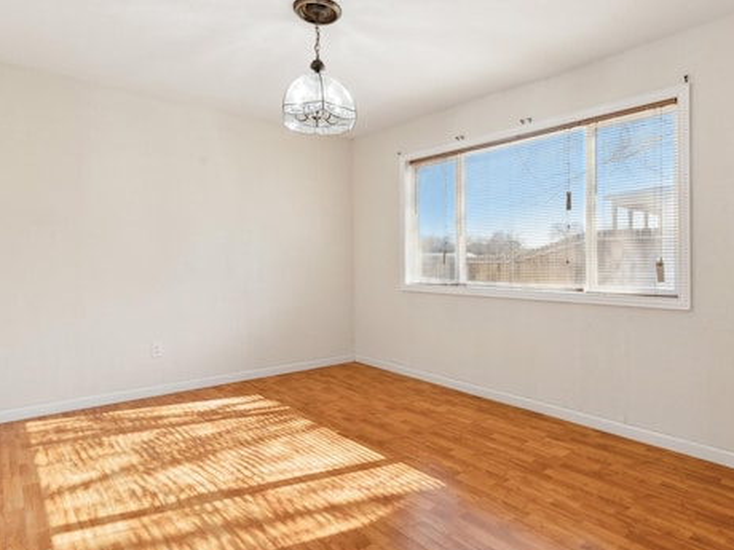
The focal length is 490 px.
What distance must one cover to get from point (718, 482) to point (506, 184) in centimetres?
252

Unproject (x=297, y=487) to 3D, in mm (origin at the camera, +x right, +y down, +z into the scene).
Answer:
(-351, 1099, 2634)

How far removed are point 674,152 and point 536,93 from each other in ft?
3.87

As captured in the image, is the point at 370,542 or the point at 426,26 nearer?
the point at 370,542

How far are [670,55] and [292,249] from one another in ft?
12.4

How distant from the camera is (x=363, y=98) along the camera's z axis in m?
4.15

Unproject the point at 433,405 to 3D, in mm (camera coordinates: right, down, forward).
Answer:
(545, 1050, 3956)

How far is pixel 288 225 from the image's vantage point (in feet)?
17.1

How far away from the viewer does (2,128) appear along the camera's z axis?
374 cm

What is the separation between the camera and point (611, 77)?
3.14 metres

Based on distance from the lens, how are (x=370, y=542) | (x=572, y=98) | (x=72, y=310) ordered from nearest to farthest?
(x=370, y=542)
(x=572, y=98)
(x=72, y=310)

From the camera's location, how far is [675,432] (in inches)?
113

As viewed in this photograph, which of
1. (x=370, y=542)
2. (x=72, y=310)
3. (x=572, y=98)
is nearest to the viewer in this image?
(x=370, y=542)

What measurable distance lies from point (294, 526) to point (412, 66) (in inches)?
117

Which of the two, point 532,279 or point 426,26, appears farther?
point 532,279

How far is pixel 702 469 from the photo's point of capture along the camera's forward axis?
8.58 feet

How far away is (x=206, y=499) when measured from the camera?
2542 millimetres

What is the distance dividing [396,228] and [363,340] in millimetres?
1385

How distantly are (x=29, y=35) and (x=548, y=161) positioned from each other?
11.9ft

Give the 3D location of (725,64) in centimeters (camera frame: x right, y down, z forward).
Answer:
(205, -121, 257)

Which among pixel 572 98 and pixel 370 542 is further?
pixel 572 98

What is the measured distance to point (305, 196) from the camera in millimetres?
5323

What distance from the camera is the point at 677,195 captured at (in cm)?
285
